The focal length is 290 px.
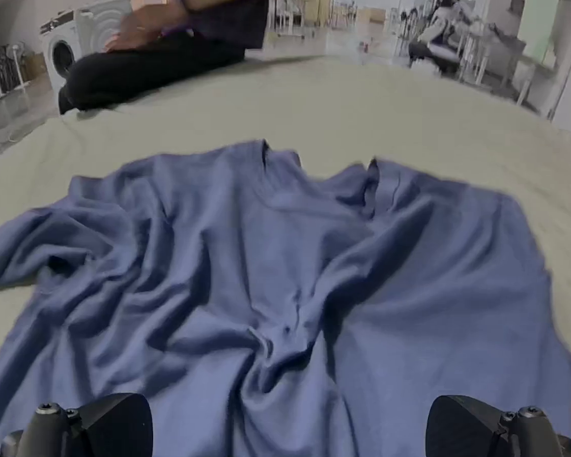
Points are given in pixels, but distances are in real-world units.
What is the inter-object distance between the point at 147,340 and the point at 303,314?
3.47 inches

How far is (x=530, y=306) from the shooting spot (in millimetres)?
155

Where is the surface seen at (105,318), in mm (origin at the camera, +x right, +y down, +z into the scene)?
(-113, 53, 153)

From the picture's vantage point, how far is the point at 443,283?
0.169 metres

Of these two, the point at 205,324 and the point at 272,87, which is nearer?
the point at 205,324

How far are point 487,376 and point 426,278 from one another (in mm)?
76

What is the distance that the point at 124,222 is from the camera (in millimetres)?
195

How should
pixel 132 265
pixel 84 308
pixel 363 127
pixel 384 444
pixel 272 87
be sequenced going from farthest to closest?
pixel 272 87
pixel 363 127
pixel 132 265
pixel 84 308
pixel 384 444

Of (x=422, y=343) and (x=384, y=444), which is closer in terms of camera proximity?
(x=384, y=444)

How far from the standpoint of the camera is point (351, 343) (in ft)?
0.488

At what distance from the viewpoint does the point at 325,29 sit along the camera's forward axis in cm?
508.7

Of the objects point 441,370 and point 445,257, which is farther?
point 445,257

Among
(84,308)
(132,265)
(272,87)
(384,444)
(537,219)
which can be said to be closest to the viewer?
(384,444)

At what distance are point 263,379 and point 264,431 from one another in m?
0.027

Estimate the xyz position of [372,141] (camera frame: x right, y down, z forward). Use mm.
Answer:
(105, -108, 337)

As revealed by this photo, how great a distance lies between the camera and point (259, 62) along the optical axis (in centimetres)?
67.9

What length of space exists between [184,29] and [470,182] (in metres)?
0.636

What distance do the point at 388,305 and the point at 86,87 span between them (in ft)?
1.937

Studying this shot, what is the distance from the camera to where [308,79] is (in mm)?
549

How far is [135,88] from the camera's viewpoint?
48.7 cm

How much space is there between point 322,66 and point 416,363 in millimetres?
712

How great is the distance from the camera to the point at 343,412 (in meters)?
0.115

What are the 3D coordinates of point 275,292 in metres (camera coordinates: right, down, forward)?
(-0.006, 0.036, 0.161)
